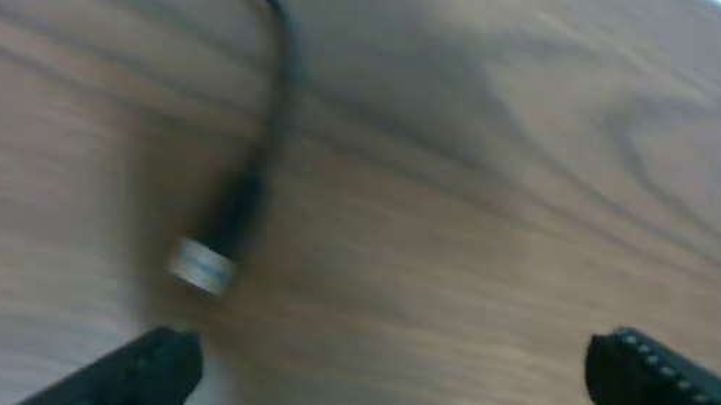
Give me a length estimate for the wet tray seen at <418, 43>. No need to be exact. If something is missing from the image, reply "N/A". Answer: N/A
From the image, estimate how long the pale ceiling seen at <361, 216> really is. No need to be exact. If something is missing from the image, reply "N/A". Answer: N/A
